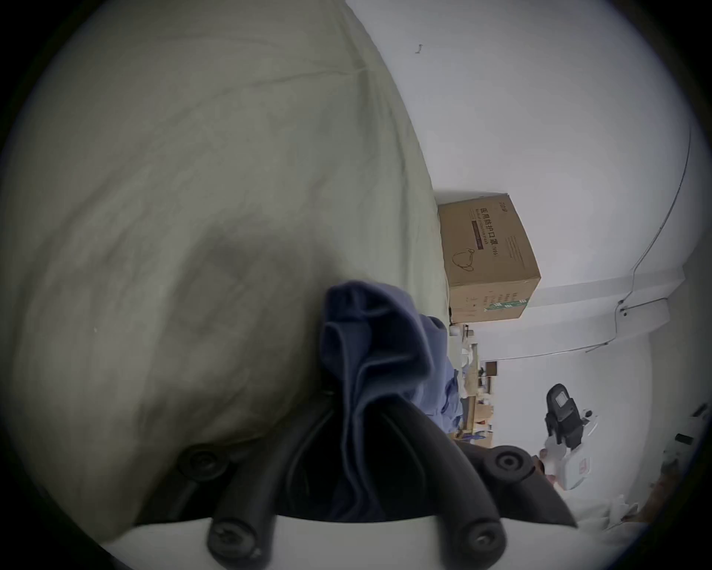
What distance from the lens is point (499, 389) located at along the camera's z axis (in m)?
2.21

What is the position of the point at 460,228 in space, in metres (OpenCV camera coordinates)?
(0.588, -0.322, 1.070)

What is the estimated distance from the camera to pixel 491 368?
2.41 m

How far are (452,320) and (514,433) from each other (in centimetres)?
229.2

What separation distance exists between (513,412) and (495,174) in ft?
9.30

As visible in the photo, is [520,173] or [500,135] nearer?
[500,135]

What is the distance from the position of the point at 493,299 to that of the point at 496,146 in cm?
82.0

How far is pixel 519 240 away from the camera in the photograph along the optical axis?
86.4cm

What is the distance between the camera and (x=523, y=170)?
0.84 m

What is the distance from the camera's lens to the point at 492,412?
179.3 centimetres

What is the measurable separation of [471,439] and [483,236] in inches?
82.51

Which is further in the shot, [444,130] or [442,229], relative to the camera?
[442,229]

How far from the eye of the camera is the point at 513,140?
2.321 feet

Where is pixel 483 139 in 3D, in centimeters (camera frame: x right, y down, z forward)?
(64.6, -74.4, 77.5)

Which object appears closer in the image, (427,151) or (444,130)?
(444,130)

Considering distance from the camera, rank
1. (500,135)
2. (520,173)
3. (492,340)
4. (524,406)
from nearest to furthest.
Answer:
(500,135) < (520,173) < (524,406) < (492,340)

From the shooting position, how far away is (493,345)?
2.56 metres

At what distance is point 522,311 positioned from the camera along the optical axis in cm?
103.2

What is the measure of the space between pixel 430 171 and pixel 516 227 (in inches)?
22.40

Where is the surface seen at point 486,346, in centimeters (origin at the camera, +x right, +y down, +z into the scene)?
(188.4, 88.3, 260.9)

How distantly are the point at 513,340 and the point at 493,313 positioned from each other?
6.701 feet

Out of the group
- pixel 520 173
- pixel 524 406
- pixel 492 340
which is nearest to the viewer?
pixel 520 173

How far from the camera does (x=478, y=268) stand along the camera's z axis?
0.92 metres
